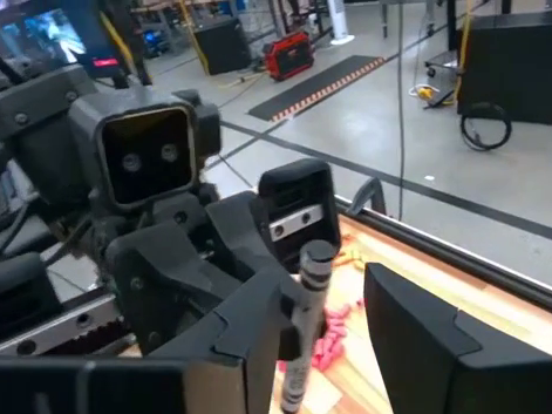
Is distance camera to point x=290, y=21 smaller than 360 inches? yes
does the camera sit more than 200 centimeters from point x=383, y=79 yes
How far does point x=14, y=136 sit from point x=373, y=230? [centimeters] ~56.8 centimeters
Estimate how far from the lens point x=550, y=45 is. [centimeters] Maybe 191.6 centimeters.
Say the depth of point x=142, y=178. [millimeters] I'd estimate 180 millimeters.
